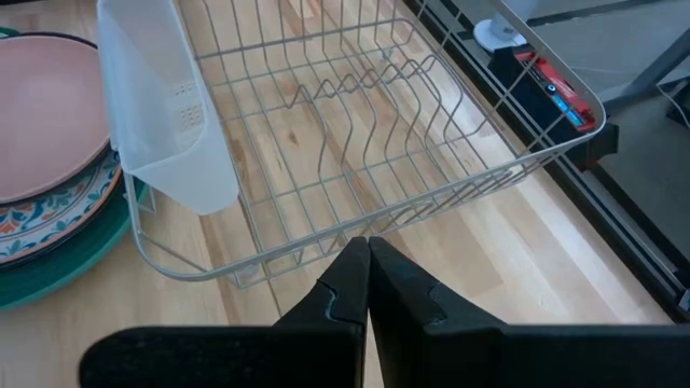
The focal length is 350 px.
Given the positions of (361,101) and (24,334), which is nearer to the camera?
(24,334)

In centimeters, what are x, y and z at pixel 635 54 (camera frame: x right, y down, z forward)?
(164.6, -76.9, 195.7)

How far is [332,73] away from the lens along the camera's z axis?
489 mm

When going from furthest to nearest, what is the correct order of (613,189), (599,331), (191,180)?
(613,189), (191,180), (599,331)

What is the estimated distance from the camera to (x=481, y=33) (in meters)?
1.90

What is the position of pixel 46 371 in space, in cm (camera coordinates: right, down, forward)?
(-23.9, 14.6, 28.0)

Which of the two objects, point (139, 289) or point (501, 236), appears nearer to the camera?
point (139, 289)

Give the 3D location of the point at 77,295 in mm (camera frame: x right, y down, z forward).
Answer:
(-238, 94, 310)

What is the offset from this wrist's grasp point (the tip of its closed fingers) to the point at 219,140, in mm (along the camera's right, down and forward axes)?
(-100, -55, 143)

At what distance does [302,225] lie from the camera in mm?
368

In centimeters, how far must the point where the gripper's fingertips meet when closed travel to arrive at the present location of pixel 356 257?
2.2

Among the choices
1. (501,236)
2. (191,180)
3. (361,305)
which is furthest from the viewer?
(501,236)

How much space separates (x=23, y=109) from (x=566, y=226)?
1.972 feet

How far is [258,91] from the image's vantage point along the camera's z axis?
1.507 ft

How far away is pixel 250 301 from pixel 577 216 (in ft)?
1.23

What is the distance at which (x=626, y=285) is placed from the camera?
0.37 m

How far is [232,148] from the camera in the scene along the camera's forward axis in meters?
0.41

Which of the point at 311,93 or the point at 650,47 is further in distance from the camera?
the point at 650,47

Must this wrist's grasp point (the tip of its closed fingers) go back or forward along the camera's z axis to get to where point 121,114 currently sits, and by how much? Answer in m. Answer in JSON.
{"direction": "forward", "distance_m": 0.140}

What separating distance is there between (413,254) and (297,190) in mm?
142

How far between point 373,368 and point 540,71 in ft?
4.21

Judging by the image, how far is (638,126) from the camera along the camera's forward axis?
1700 millimetres

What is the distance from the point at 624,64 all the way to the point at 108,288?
2.49 m

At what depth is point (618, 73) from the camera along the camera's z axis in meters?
1.85

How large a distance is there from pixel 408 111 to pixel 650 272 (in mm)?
319

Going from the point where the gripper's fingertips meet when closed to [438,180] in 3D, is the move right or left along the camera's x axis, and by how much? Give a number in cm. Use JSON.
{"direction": "right", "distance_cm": 10.1}

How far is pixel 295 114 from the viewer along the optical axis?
0.44 m
